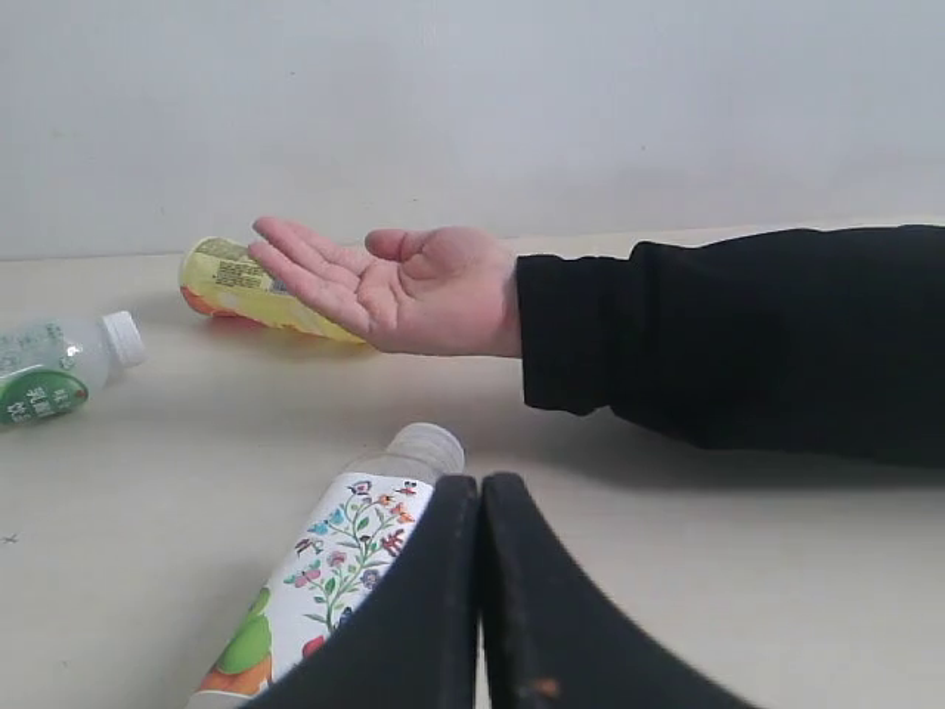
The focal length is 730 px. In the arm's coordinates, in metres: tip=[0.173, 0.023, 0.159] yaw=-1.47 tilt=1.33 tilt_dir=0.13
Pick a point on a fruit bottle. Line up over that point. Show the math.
Fruit bottle: at (332, 578)
Where the gripper would land: below the picture
Gap right in the picture ≈ -0.062 m
Gap up in the picture ≈ 0.095 m
Picture right, in the arm's axes = (cos(yaw), sin(yaw)) = (cos(-1.47), sin(-1.47)) = (0.101, -0.995)
Picture up, in the arm's axes = (-sin(yaw), cos(yaw)) = (0.995, 0.101)
Move = gap right · picture right + gap up · picture up = -0.062 · (0.101, -0.995) + 0.095 · (0.995, 0.101) = (0.088, 0.071) m
New position = tip + move = (0.173, 0.023) + (0.088, 0.071) = (0.261, 0.094) m
Distance to move = √(0.088² + 0.071²) = 0.113 m
Already lined up (within 0.02 m)? 0.113 ≥ 0.02, so no
